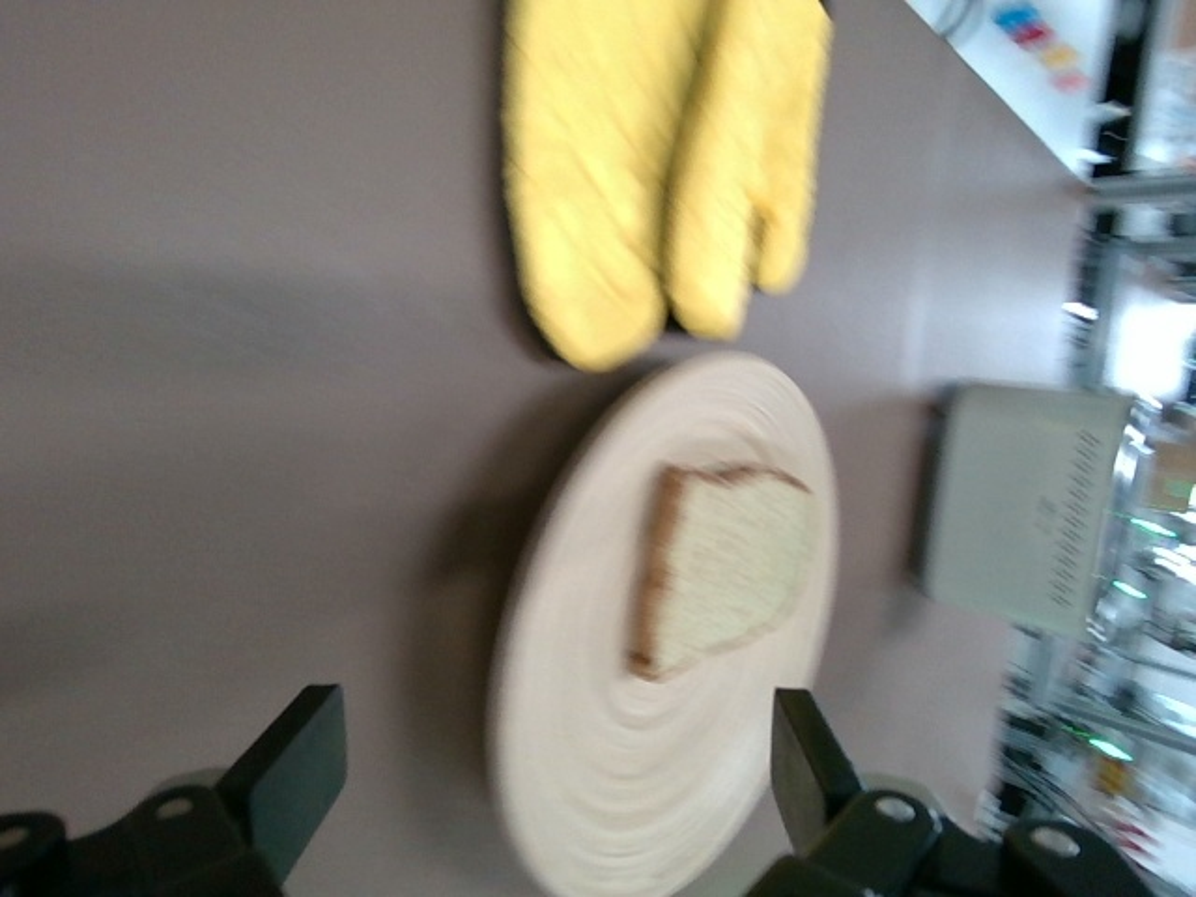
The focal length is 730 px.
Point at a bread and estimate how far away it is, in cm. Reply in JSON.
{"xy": [733, 533], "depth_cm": 42.7}
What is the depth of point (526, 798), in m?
0.319
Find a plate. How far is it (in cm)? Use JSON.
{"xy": [625, 776], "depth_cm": 39.8}
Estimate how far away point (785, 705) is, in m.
0.139
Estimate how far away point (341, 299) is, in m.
0.252
